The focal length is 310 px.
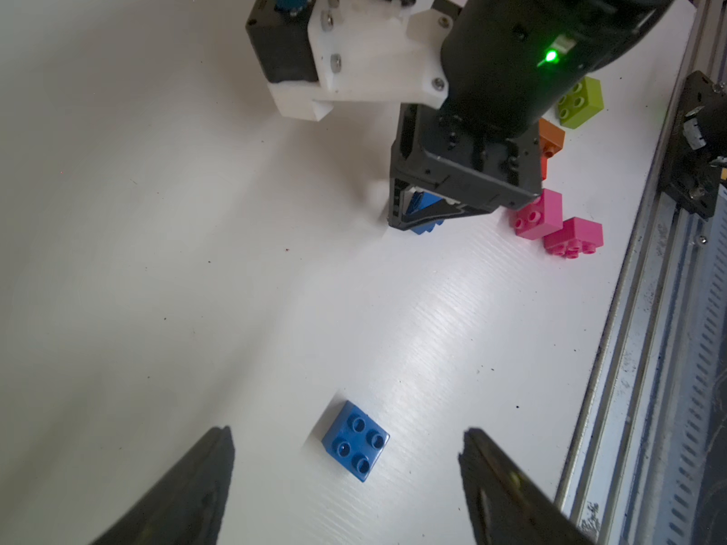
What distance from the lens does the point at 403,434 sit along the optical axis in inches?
8.87

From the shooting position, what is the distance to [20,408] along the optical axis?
0.16 m

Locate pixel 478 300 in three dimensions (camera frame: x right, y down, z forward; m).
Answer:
(0.098, 0.023, 0.267)

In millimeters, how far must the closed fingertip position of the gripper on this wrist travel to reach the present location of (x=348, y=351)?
130

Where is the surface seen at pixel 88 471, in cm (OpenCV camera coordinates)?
(-15.9, 10.7, 16.6)

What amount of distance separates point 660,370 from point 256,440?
369 millimetres

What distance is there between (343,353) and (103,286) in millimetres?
164

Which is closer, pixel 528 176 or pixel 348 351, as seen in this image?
pixel 528 176

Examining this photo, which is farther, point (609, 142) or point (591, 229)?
point (609, 142)

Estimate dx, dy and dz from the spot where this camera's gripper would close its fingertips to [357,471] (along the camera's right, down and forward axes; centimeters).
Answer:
(0.1, 6.9, 9.9)

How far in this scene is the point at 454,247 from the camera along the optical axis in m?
0.27

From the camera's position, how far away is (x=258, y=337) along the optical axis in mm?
208

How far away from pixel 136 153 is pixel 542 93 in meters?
0.25

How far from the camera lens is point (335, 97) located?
16.1cm

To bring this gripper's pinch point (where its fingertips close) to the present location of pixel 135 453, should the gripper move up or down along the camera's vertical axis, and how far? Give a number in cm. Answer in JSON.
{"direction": "down", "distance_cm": 5.1}

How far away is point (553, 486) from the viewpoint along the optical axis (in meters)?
0.25

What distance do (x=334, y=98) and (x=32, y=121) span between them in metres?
0.21

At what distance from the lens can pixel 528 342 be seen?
0.27 meters

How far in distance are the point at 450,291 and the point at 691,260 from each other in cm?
30.1

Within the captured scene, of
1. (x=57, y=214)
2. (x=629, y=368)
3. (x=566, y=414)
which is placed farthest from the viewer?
(x=629, y=368)

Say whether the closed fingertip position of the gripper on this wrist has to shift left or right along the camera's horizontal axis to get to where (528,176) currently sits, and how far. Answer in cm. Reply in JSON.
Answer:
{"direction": "right", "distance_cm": 8.8}

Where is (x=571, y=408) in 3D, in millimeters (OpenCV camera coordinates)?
(178, 109, 273)

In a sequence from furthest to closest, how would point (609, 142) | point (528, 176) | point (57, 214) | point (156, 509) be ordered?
point (609, 142)
point (57, 214)
point (528, 176)
point (156, 509)

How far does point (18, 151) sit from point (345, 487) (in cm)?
30.0

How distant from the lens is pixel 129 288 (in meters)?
0.19

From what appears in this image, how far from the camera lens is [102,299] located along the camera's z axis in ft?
0.60

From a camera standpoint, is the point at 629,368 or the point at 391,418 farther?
the point at 629,368
